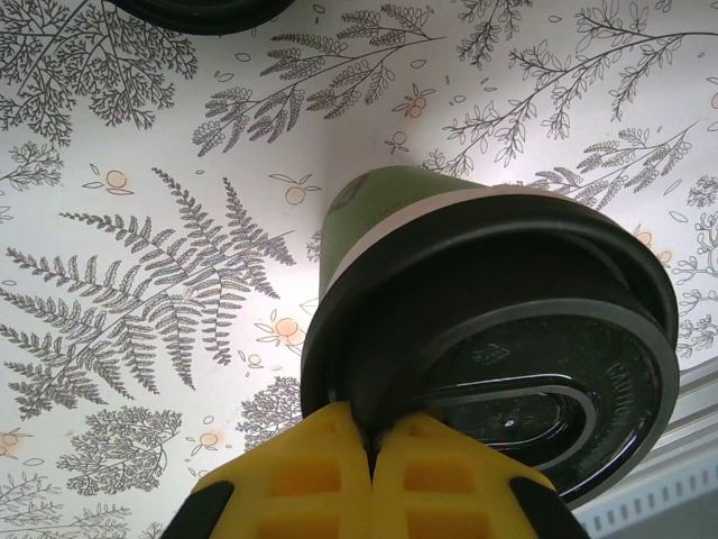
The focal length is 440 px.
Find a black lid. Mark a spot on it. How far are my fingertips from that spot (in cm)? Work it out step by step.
Where the fingertips would meet: pixel (371, 430), depth ≈ 9.4 cm
Black lid: pixel (512, 314), depth ≈ 7.3 cm
Forward = object depth - fingertip depth = 7.3 - 9.4 = -2.1 cm
Right of the fingertips ≈ 2.3 cm
Down from the fingertips ≈ -2.7 cm
Total distance = √(forward² + right² + down²) = √((-2.1)² + 2.3² + (-2.7)²) = 4.1 cm
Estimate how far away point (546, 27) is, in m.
0.18
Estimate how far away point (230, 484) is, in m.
0.06
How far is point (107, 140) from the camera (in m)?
0.17
